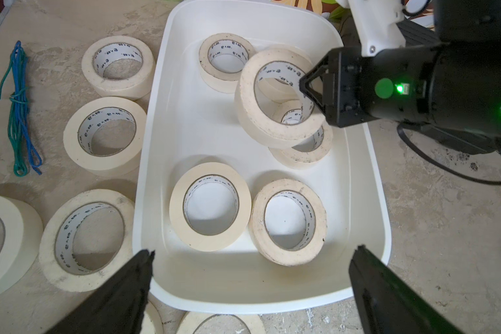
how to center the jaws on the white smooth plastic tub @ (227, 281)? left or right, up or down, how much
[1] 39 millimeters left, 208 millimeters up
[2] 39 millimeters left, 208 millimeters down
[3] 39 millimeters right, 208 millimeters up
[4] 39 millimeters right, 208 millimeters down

2

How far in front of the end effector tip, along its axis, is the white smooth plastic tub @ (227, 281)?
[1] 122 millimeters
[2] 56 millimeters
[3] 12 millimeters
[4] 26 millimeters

1

